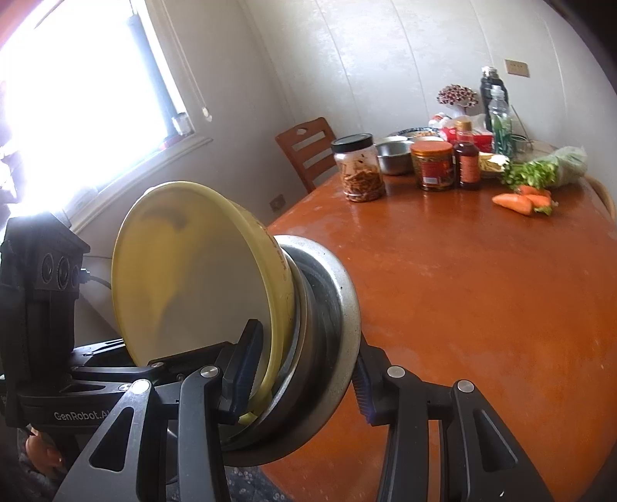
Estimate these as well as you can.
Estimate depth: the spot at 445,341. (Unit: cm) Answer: About 21.1 cm from the camera.
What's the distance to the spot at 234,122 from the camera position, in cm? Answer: Estimated at 108.9 cm.
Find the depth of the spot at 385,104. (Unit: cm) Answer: Depth: 100.0 cm.
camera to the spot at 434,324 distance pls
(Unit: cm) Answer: I'd estimate 23.2 cm.
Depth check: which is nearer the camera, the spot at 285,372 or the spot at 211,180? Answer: The spot at 285,372 is closest.
